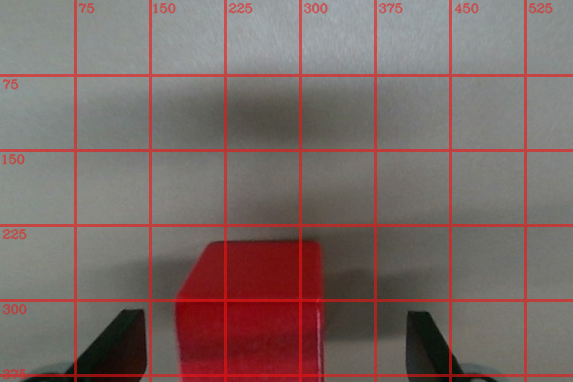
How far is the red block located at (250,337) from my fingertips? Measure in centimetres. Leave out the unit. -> 2.5
